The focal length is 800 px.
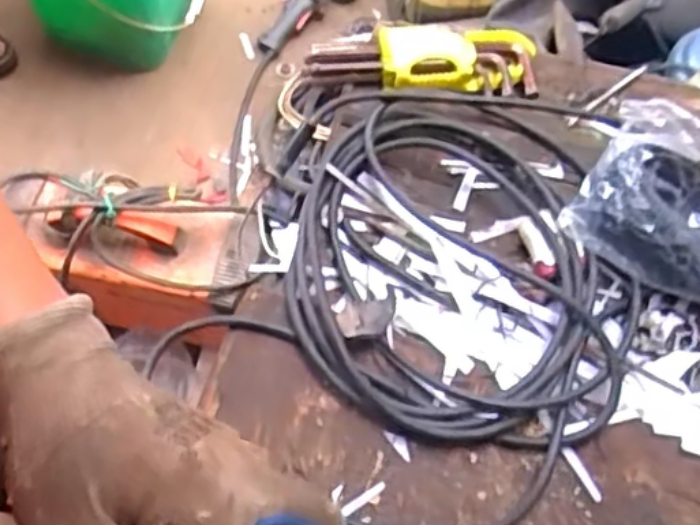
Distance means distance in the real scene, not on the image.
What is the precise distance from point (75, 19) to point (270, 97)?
1.303ft

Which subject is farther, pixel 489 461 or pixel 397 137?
pixel 397 137

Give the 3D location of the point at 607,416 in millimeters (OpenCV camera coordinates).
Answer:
(162, 97, 516)

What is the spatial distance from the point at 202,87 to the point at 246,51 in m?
0.120

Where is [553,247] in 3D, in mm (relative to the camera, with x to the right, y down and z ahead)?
(136, -10, 547)

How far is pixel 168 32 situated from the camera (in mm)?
1549

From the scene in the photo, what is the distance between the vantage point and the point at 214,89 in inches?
61.95

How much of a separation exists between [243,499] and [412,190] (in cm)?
33.9

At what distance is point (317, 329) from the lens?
52.2cm

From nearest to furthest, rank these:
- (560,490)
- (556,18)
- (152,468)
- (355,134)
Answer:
1. (152,468)
2. (560,490)
3. (355,134)
4. (556,18)

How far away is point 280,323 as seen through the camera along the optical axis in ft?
1.734

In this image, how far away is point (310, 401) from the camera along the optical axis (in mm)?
510

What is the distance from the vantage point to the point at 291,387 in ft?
1.682

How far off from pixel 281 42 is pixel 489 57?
105.8 cm

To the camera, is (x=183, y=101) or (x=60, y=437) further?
(x=183, y=101)

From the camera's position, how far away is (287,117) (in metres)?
1.508

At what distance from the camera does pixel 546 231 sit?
1.805ft

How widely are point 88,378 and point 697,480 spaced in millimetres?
388

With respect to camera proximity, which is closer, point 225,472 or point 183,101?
point 225,472

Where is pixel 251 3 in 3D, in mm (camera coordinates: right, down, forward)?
(-204, -536, 1646)

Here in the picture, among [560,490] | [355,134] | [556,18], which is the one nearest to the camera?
[560,490]

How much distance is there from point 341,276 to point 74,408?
289 mm

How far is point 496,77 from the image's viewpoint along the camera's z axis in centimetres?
60.7
